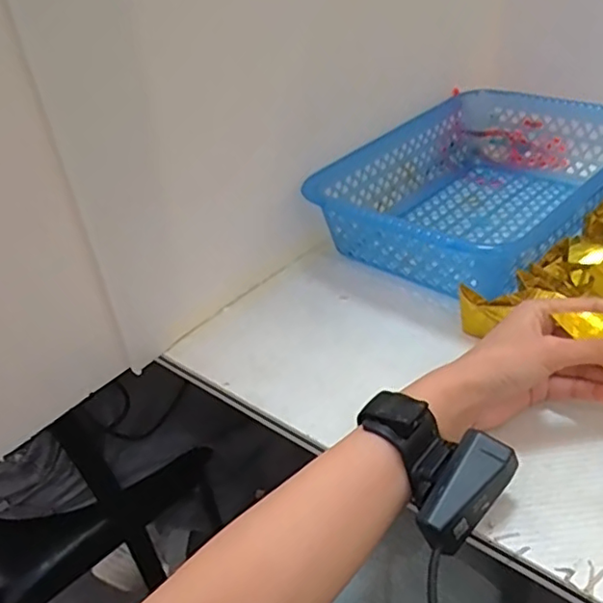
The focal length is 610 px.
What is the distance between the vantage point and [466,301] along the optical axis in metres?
0.490

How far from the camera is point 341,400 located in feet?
1.544

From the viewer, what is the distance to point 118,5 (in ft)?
1.529

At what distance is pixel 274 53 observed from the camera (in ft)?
2.077

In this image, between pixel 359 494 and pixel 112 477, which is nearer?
pixel 359 494

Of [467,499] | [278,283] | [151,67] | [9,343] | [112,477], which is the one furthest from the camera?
[112,477]

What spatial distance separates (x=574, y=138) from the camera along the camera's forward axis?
2.246ft

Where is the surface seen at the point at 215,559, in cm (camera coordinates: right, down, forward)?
(-4.4, 13.2, 30.7)

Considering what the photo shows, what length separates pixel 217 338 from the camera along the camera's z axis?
0.548 meters

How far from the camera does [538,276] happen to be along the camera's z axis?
51.4 centimetres

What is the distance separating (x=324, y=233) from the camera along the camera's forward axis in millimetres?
667

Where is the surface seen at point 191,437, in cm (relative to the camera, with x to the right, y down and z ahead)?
(-15.3, 19.0, 84.1)

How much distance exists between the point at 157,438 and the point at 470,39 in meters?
0.674

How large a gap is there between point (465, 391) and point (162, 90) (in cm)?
36.3

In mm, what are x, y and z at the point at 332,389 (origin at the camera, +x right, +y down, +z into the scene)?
(25, 70, 479)

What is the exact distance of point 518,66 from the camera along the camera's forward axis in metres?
0.835

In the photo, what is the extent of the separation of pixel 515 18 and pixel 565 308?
0.543 metres

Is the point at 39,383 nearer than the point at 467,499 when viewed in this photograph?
No

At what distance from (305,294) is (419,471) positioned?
26.3cm

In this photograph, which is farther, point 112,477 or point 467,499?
point 112,477

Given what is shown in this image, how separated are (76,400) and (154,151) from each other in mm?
227

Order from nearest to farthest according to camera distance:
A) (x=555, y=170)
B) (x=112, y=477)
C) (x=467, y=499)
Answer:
1. (x=467, y=499)
2. (x=555, y=170)
3. (x=112, y=477)

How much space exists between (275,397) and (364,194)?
278 millimetres
